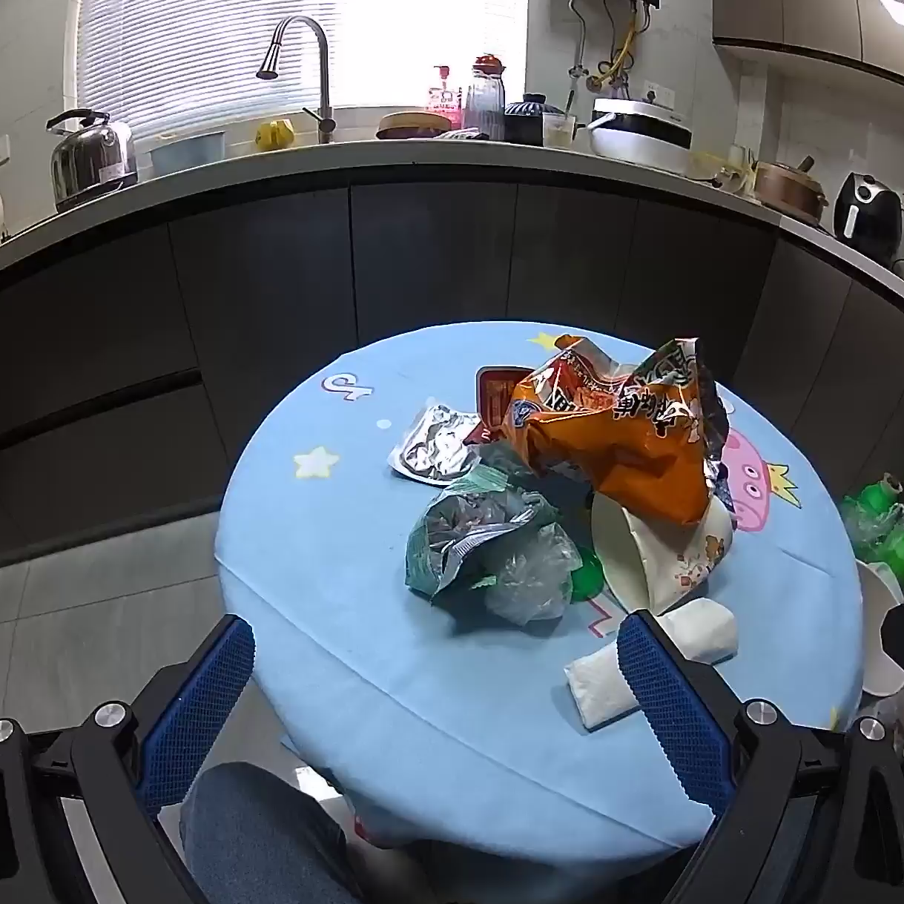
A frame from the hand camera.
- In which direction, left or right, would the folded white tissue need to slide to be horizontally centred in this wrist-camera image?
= left
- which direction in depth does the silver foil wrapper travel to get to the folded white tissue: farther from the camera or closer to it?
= closer
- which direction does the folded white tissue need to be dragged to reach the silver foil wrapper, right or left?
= left
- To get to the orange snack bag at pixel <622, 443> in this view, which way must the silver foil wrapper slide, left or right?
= right
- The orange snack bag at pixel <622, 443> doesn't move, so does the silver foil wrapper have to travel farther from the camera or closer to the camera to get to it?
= closer
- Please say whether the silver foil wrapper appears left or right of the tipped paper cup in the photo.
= left
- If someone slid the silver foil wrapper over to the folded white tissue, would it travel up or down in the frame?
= down
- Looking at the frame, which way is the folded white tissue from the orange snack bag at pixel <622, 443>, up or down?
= down
